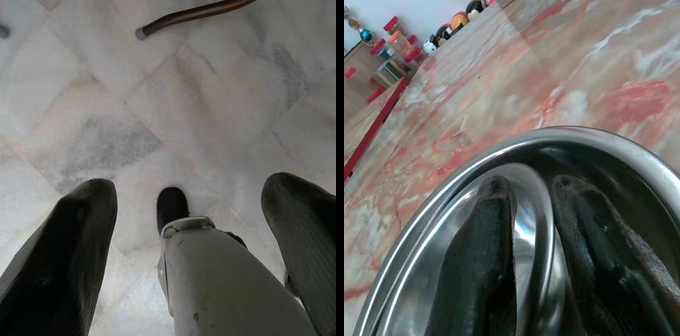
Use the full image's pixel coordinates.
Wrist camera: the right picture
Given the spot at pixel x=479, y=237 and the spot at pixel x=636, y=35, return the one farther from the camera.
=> The spot at pixel x=636, y=35
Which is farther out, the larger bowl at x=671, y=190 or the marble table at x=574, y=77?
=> The marble table
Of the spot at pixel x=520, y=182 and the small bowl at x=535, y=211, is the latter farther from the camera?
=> No
